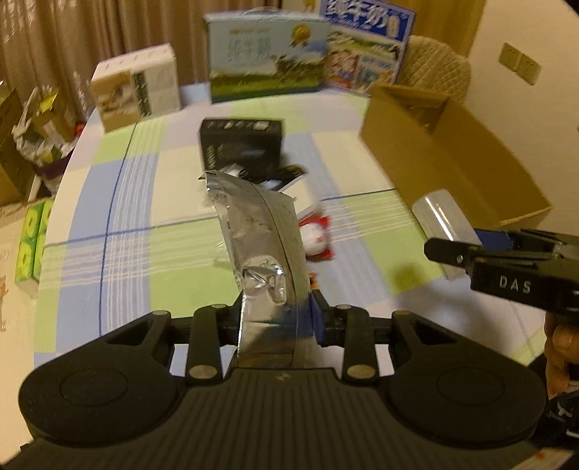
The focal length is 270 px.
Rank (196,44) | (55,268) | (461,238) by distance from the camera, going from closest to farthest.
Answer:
(461,238) → (55,268) → (196,44)

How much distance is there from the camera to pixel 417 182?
380mm

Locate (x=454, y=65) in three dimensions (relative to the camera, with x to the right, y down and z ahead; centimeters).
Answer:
(61.4, -58.7, 68.9)

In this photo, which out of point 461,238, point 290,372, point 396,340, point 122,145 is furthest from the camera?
point 122,145

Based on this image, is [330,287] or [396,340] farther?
[330,287]

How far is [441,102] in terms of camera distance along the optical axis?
0.48 m

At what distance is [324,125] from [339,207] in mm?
229

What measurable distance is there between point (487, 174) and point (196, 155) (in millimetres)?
572

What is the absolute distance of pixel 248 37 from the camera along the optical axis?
1.497ft

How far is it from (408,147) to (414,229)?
0.13m

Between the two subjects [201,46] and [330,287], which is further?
[201,46]

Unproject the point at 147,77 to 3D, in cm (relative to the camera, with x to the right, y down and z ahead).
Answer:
(-27.5, -30.8, 43.5)

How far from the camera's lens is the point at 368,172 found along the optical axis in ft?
1.53

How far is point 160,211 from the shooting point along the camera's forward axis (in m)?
0.38

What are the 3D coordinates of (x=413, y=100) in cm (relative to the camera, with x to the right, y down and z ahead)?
(26.8, -26.6, 46.2)

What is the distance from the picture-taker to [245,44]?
1.536ft

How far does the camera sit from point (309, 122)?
547 millimetres

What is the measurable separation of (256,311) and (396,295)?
273 mm

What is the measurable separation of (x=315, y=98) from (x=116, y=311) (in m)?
0.62

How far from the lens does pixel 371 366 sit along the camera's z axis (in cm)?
6.3

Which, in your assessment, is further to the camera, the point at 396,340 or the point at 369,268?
the point at 369,268

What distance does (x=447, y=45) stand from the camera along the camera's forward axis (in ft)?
2.10

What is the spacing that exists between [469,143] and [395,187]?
22.8cm
